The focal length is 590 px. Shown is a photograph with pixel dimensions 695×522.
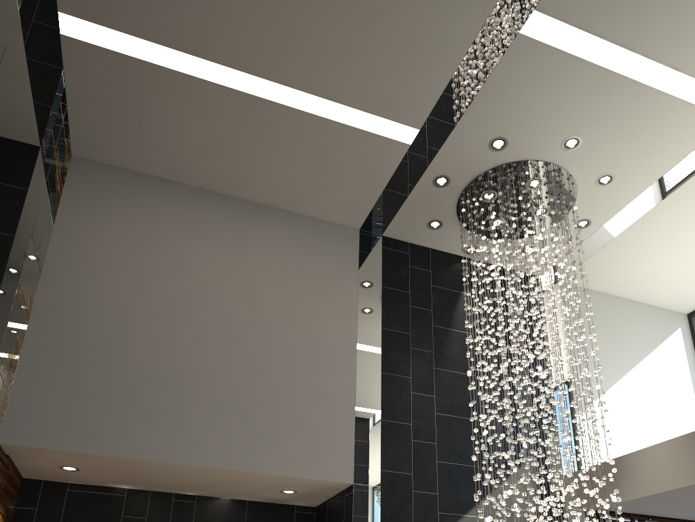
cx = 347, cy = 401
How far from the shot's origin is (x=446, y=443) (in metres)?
6.48

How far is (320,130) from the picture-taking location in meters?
5.70

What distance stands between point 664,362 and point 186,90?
6942 millimetres

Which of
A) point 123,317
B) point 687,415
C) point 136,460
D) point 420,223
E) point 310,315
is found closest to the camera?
point 136,460

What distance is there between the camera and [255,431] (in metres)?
5.76

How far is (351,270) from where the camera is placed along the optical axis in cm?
683

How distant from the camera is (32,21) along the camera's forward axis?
4757 mm

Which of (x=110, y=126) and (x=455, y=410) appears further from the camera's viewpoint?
(x=455, y=410)

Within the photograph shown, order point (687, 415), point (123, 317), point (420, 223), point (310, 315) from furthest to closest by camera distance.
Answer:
point (687, 415) > point (420, 223) > point (310, 315) > point (123, 317)

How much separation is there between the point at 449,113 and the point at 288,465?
3676 millimetres

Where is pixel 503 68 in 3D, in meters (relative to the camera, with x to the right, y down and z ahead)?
(1.34, -2.86, 5.03)

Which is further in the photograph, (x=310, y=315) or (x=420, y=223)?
(x=420, y=223)

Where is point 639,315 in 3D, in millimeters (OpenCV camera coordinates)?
(4151, -1234, 8333)

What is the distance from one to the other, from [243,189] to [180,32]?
1.84 m

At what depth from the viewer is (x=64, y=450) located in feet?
16.7

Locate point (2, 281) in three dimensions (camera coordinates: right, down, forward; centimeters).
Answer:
(-319, -111, 540)

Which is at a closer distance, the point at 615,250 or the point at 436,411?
the point at 436,411

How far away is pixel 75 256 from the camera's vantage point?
5731mm

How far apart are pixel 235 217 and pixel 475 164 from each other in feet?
8.67

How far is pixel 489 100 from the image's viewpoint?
5344 millimetres

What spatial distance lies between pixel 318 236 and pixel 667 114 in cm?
367

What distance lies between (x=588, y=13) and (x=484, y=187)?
1954mm

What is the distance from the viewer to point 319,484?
601 cm
